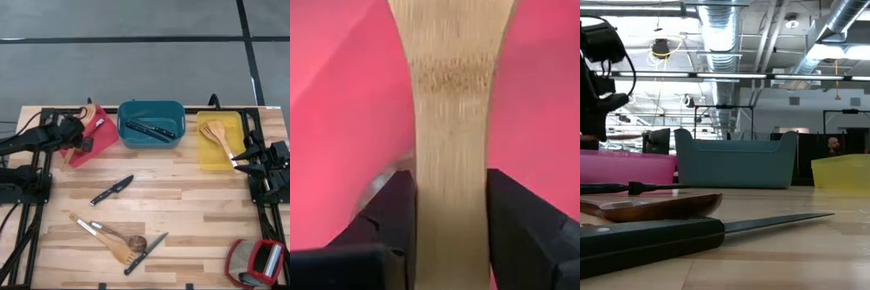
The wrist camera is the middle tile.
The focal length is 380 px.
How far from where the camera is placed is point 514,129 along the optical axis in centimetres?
21.2

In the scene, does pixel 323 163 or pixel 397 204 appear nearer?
pixel 397 204

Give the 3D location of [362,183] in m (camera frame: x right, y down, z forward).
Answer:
(-0.039, 0.020, 0.206)

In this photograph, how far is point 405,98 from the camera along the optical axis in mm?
217

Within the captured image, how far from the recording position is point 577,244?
6.6cm

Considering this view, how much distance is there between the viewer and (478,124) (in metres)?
0.102

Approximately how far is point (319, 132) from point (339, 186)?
0.033m

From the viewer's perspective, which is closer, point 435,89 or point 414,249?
point 414,249

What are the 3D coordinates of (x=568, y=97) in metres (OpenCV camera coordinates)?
(0.076, -0.027, 0.217)

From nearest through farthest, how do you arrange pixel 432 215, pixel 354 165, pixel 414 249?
pixel 414 249
pixel 432 215
pixel 354 165

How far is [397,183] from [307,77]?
0.474ft

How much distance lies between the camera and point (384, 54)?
0.732 feet

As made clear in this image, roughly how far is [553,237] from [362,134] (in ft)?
0.517

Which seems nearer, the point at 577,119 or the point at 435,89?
the point at 435,89

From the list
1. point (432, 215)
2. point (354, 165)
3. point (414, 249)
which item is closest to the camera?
point (414, 249)

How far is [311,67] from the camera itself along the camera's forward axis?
0.702 ft

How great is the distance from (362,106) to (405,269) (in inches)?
6.56

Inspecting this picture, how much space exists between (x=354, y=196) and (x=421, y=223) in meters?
0.137

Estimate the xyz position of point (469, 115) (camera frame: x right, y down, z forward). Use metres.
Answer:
(0.009, -0.008, 0.102)

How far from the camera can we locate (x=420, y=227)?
72mm

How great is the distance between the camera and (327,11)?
0.211 m

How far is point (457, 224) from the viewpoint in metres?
0.099
